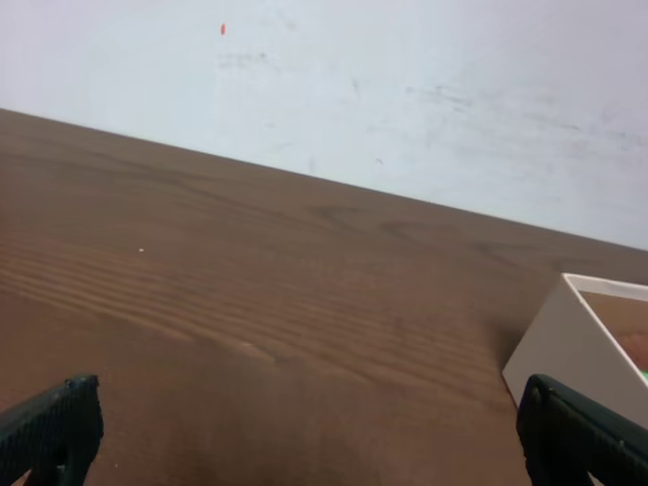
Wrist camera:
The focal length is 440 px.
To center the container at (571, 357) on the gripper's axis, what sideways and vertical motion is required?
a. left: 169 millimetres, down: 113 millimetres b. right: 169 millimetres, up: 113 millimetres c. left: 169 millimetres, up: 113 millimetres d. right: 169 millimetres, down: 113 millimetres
d. right: 169 millimetres, down: 113 millimetres

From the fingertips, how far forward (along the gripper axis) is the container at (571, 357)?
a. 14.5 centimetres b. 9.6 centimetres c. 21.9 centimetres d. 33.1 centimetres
a. 14.5 centimetres

